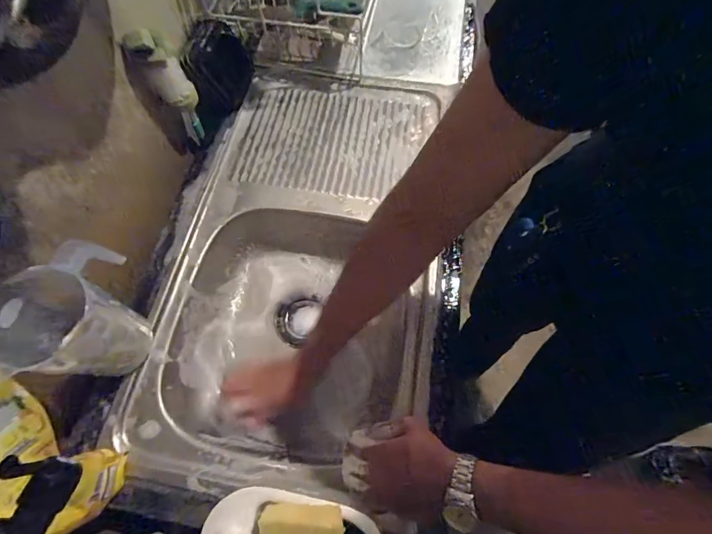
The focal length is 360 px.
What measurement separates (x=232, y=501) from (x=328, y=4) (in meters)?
0.750

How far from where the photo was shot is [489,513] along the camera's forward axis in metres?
0.374

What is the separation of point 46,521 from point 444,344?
44.5 cm

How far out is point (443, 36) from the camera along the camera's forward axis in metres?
0.781

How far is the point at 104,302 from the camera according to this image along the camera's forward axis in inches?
16.31

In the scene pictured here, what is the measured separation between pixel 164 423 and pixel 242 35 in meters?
0.707

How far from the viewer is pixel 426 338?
527mm

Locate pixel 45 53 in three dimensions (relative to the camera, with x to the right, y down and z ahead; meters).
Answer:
(-0.290, -0.199, 0.326)

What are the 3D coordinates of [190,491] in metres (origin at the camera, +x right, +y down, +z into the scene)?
(-0.206, 0.278, 0.449)

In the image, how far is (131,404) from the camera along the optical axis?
1.608 ft

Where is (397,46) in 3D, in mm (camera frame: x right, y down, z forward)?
(90, -476, 774)

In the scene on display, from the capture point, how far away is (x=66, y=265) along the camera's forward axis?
15.25 inches

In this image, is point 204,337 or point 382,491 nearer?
point 382,491

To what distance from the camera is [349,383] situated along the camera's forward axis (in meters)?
0.603

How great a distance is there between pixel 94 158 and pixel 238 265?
0.274 meters

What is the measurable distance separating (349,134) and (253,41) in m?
0.290

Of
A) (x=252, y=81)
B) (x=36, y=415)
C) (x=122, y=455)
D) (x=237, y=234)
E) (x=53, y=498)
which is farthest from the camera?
(x=252, y=81)

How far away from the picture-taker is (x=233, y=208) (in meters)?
0.631

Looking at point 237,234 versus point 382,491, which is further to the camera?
point 237,234

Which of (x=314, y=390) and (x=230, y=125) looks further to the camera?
(x=230, y=125)

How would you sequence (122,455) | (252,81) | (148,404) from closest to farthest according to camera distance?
(122,455)
(148,404)
(252,81)

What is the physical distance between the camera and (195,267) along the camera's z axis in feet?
1.900

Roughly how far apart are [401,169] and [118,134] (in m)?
0.452
